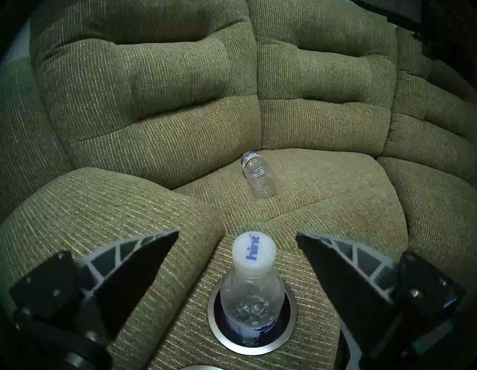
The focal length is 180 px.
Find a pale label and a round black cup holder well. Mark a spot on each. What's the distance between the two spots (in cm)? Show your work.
Pale label: at (250, 156), depth ≈ 51.0 cm
Round black cup holder well: at (251, 347), depth ≈ 17.0 cm
Offset across the image ≈ 25.5 cm
Depth offset = 51.0 − 17.0 = 34.0 cm
Distance = √(offset across the image² + depth offset²) = √(25.5² + 34.0²) = 42.5 cm
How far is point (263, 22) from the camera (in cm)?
58.5
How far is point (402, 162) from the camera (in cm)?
69.4
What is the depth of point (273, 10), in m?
0.562
